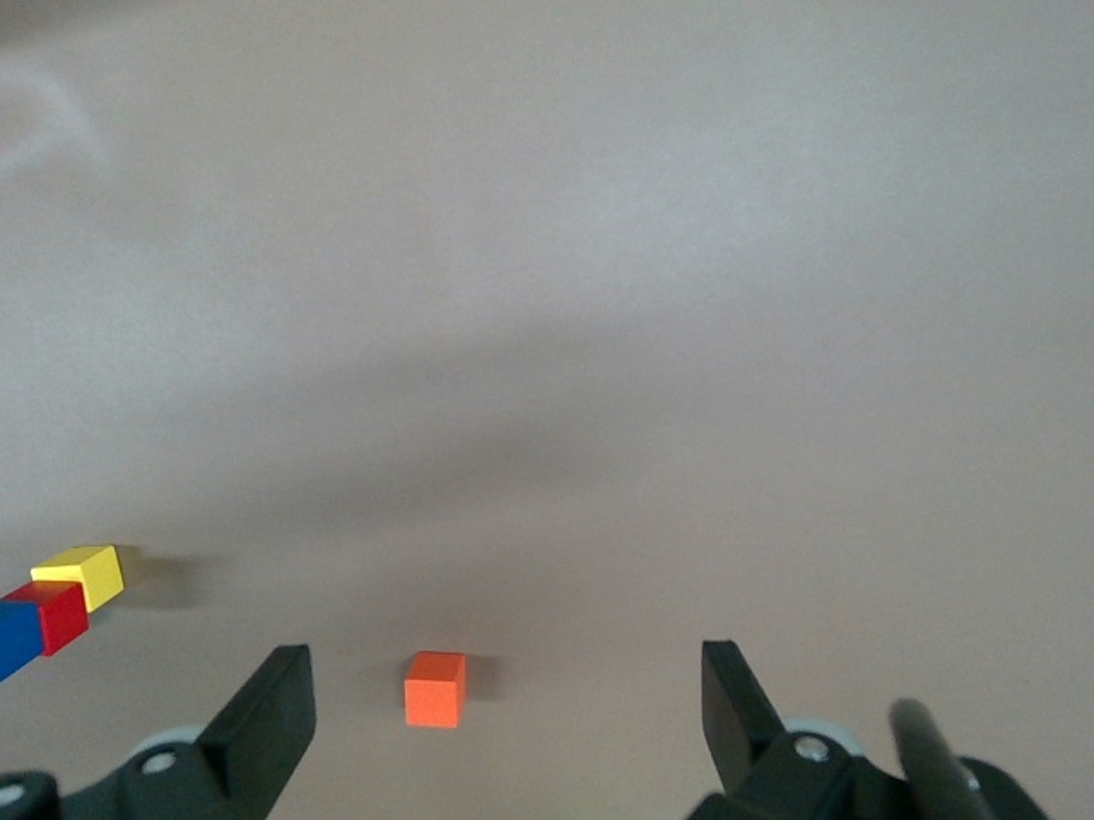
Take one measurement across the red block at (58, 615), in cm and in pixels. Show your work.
Actual size ≈ 6.3 cm
Edge pixels: (35, 581), (74, 638)
Size in pixels = √((74 - 35)² + (638 - 581)²) = 69 px
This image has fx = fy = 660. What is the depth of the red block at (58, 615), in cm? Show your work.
Depth = focal length × actual size / size in pixels = 660 × 6.3 / 69 = 60.3 cm
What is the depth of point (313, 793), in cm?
71.4
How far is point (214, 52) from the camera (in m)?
0.560
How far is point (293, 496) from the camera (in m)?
0.642
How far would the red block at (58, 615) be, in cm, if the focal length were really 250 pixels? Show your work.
Depth = focal length × actual size / size in pixels = 250 × 6.3 / 69 = 22.8 cm
